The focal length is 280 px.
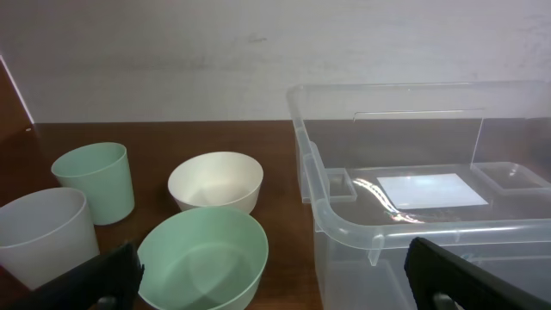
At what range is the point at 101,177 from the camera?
0.308 meters

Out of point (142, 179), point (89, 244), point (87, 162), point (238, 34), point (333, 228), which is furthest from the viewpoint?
point (238, 34)

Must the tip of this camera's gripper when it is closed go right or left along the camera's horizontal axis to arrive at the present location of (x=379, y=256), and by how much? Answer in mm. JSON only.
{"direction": "right", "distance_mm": 61}

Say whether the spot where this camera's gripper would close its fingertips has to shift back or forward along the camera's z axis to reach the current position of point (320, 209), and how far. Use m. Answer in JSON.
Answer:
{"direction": "forward", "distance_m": 0.065}

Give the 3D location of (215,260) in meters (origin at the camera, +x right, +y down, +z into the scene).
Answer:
(-0.065, 0.111, 0.296)

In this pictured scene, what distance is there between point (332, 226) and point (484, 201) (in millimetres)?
330

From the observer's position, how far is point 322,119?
1.309 ft

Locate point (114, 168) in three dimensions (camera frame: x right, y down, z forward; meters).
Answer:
(-0.185, 0.014, 0.317)

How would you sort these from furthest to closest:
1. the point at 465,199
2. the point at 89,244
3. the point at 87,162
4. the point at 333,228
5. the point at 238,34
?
the point at 238,34 > the point at 465,199 > the point at 87,162 > the point at 89,244 > the point at 333,228

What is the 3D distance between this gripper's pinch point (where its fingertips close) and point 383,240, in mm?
83

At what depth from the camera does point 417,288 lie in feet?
0.292

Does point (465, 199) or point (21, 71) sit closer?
point (465, 199)

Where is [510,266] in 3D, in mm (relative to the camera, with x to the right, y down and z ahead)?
(155, 74, 183)

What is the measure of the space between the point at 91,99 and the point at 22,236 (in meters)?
0.445

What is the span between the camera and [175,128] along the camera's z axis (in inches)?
23.82

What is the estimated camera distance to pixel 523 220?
0.522 ft

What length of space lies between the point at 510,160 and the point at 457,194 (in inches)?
5.34

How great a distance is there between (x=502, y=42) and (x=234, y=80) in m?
0.543

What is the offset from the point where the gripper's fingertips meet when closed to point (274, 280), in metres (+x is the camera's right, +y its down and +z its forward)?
(-0.002, 0.091, 0.183)

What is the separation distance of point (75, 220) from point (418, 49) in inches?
24.38

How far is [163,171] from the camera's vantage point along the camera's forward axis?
1.486ft

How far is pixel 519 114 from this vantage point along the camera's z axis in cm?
40.1

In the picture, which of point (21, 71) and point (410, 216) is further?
point (21, 71)

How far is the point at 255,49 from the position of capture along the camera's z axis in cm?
56.1

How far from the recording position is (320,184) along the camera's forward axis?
17.5 centimetres

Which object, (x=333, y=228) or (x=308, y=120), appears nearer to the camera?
(x=333, y=228)

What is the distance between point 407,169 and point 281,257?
26.0 cm
